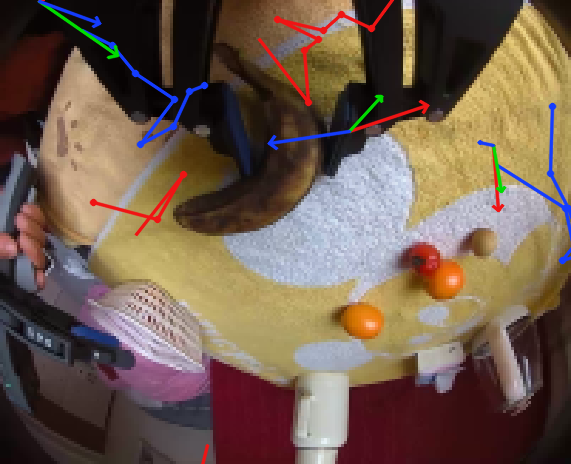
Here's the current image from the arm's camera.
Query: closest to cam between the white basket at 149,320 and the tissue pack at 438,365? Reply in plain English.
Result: The white basket.
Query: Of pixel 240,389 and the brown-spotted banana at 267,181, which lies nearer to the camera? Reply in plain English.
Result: The brown-spotted banana at 267,181 is closest.
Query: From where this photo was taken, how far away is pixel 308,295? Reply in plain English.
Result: About 210 mm from the camera.
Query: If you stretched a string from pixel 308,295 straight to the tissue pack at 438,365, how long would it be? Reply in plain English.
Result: Just about 302 mm.
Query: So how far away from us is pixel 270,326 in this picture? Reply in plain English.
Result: That's 260 mm.
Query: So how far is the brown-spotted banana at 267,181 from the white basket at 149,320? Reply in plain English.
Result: Close to 203 mm.
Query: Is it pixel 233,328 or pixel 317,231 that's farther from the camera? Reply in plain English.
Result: Pixel 233,328, I'd say.
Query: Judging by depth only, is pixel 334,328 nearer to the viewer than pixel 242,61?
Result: No
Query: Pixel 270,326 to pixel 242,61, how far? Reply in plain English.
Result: Around 271 mm, point to point.
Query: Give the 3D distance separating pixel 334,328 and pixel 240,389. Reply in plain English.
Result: roughly 1036 mm
